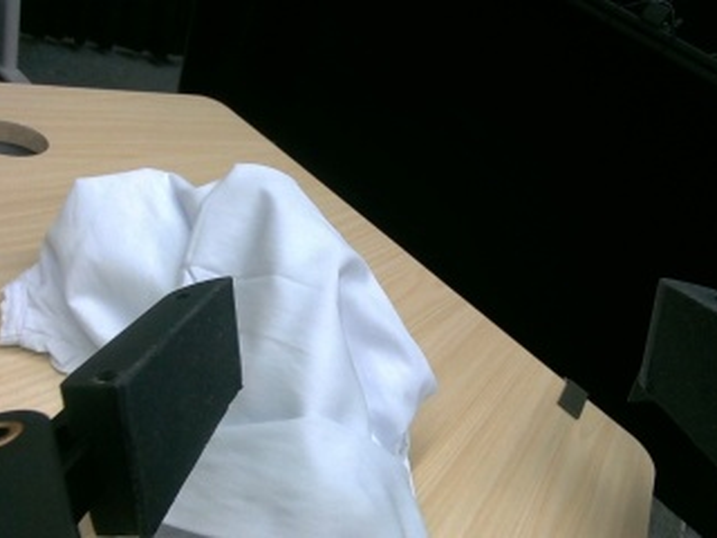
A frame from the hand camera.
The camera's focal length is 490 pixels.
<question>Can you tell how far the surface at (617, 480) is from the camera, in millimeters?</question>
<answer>The camera is 350mm from the surface at (617, 480).</answer>
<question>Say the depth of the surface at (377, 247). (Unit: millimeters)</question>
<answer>476mm from the camera.</answer>
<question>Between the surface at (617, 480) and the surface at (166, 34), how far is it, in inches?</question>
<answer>They're about 112.7in apart.</answer>
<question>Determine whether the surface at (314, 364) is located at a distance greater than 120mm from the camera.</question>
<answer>Yes.</answer>
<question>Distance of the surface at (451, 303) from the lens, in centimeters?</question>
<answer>Looks like 44.9cm.</answer>
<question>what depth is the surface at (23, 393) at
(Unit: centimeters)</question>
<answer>Depth: 23.6cm.</answer>
